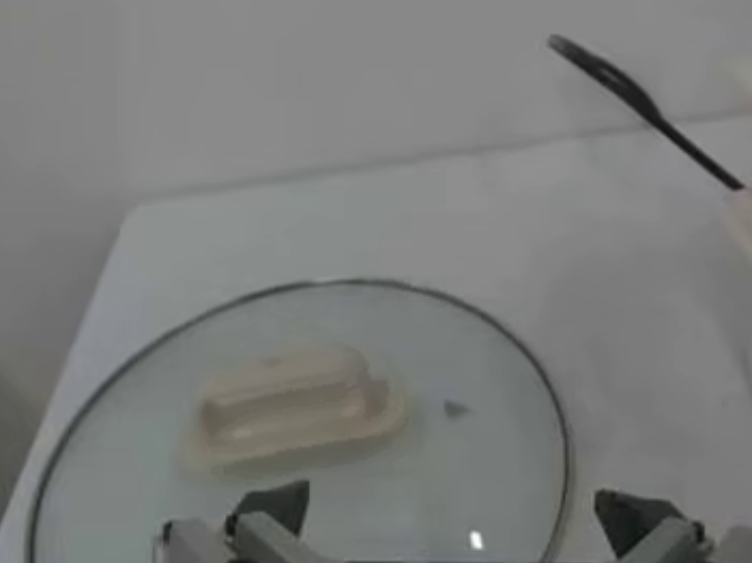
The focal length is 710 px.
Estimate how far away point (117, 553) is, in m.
0.338
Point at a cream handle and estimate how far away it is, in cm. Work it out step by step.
Location: (297, 405)
Endpoints: (193, 420), (392, 382)
Size in the image = sqrt((392 - 193)**2 + (420 - 382)**2) = 203 px
Physical size ~ 9.8 cm
Distance from the camera = focal length * physical size / size in the image = 710 * 9.8 / 203 = 34.3 cm
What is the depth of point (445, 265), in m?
0.481
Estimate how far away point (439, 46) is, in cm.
53.4
